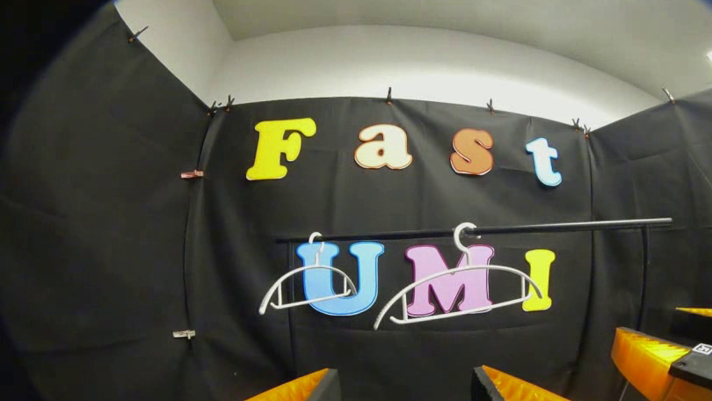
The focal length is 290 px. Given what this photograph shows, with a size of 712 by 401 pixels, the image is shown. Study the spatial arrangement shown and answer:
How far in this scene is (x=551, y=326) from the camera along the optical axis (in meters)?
0.893

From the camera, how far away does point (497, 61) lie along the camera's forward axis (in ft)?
5.125

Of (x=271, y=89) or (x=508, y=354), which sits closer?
(x=508, y=354)

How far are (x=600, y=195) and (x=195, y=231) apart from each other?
190.3 cm

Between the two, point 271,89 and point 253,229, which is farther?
point 271,89

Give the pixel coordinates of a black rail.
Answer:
(548, 227)

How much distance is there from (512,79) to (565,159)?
77.6 cm

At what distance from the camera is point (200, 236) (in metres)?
1.085

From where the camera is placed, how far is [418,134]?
47.02 inches

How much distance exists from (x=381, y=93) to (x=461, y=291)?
1156 mm

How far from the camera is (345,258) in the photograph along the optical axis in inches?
41.38

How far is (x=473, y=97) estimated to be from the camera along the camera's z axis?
1.367m

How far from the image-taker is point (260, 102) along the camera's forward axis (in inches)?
49.93

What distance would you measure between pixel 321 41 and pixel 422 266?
1.777m

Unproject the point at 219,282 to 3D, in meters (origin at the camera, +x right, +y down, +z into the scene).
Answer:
(-0.597, 0.363, 1.052)

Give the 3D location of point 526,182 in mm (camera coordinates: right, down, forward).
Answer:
(764, -119, 1107)

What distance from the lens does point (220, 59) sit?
5.519 ft

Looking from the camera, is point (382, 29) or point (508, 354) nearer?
point (508, 354)
